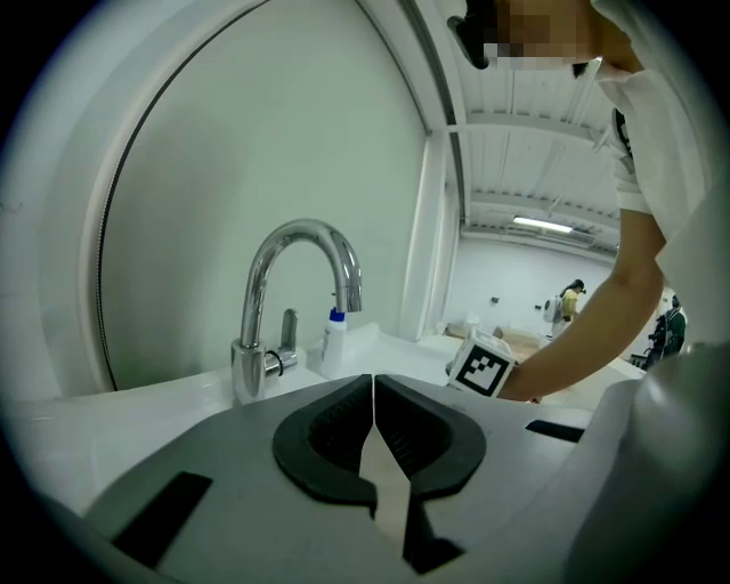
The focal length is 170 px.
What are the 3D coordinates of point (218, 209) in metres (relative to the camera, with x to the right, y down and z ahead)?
(-0.258, -0.142, 0.225)

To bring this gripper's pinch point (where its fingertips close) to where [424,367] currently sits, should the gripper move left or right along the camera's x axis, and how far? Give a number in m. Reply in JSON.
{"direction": "right", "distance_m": 0.157}

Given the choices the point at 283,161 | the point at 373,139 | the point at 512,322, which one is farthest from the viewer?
the point at 512,322

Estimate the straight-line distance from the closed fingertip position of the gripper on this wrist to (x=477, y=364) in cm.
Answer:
15.1

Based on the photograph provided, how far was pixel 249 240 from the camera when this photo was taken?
28.8 centimetres

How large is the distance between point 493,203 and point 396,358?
3302mm

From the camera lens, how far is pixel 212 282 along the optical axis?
0.242 metres

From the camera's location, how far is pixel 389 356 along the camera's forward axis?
50.3 centimetres

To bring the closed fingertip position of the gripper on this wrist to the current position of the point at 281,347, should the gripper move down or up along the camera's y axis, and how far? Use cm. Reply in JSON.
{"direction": "down", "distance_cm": 3.5}

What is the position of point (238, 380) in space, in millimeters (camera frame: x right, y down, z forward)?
(-162, 112, 172)

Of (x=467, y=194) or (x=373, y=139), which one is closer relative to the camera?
(x=373, y=139)

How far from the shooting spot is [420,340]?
1.503 metres

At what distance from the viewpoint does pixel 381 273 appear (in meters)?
0.805

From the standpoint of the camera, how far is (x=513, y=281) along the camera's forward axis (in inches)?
126.68

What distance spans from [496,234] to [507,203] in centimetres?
106.8

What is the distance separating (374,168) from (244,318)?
72.4 cm

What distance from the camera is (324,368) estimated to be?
12.81 inches

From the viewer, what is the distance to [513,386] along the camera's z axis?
173 mm

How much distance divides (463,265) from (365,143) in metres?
3.745

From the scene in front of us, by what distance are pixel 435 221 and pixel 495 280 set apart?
3.128m

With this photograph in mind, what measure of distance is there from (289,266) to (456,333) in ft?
6.502

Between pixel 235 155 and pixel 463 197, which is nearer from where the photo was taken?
pixel 235 155

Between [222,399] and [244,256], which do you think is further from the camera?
[244,256]

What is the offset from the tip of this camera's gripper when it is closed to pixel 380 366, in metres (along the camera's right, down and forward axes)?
(0.024, 0.145, 0.322)

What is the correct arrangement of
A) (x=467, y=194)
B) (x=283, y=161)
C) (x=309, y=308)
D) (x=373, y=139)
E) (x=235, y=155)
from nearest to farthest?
(x=235, y=155) < (x=283, y=161) < (x=309, y=308) < (x=373, y=139) < (x=467, y=194)

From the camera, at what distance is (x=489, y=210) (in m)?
2.701

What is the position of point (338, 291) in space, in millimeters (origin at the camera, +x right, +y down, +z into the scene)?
(-23, 0, 132)
